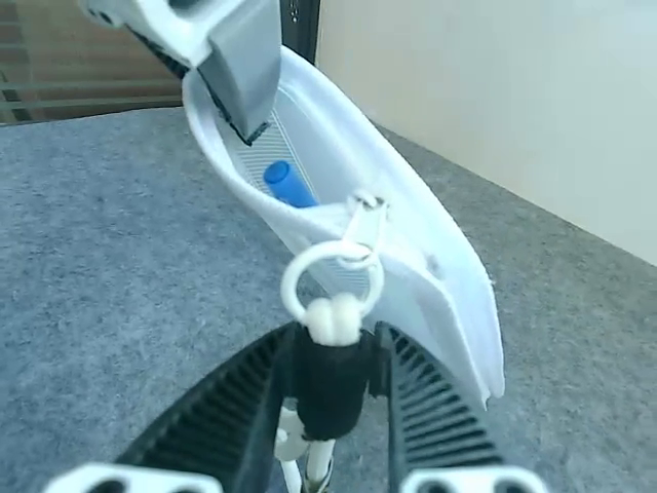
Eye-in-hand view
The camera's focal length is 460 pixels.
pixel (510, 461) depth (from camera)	3.2 in
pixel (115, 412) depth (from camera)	9.5 in
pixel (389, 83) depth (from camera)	25.7 in
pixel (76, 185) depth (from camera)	15.9 in
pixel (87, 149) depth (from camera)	18.1 in
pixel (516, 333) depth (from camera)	13.0 in
